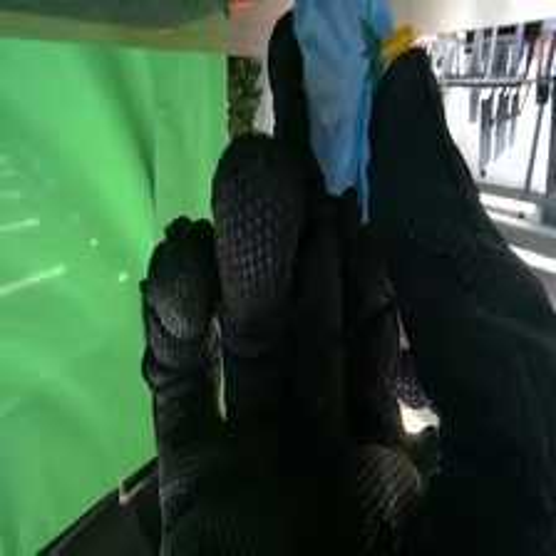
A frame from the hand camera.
What depth would a depth sensor at the camera report for the spot at (147, 224)? Measure in cm.
119.8cm
I'd like to know the distance between the spot at (147, 224) and the spot at (212, 155). Measure in cm.
35.4cm
Give me the range from the camera to the spot at (212, 155). Measure in cm.
135.9cm
